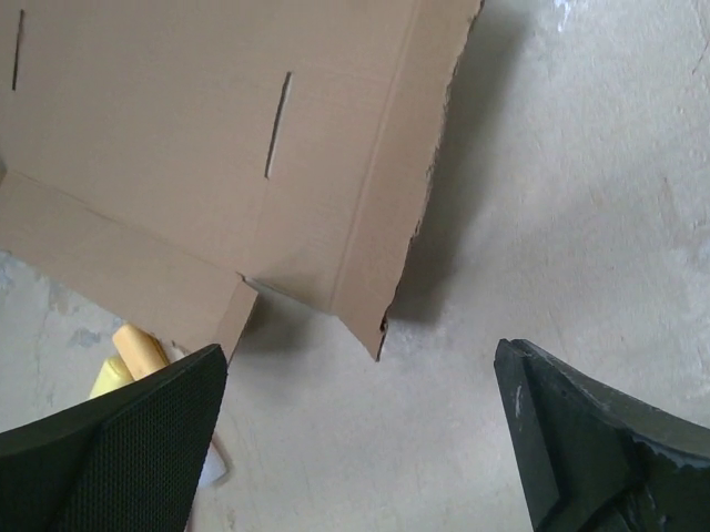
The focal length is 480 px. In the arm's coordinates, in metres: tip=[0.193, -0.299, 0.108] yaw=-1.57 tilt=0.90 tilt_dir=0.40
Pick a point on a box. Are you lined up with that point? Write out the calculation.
Box: at (209, 132)
Going straight down, the gripper lands at: (461, 313)
Error right in the picture ~ -0.159 m
Error up in the picture ~ 0.103 m
Picture right, in the arm's axes = (cos(yaw), sin(yaw)) = (cos(-1.57), sin(-1.57)) = (0.001, -1.000)
Picture up, in the arm's axes = (-sin(yaw), cos(yaw)) = (1.000, 0.001)
Move = error right * picture right + error up * picture up = -0.159 * (0.001, -1.000) + 0.103 * (1.000, 0.001) = (0.103, 0.159) m
Target = tip + move = (0.193, -0.299) + (0.103, 0.159) = (0.296, -0.140) m
Distance to move = sqrt(0.103**2 + 0.159**2) = 0.189 m
Lined up (within 0.02 m)? 0.189 >= 0.02, so no
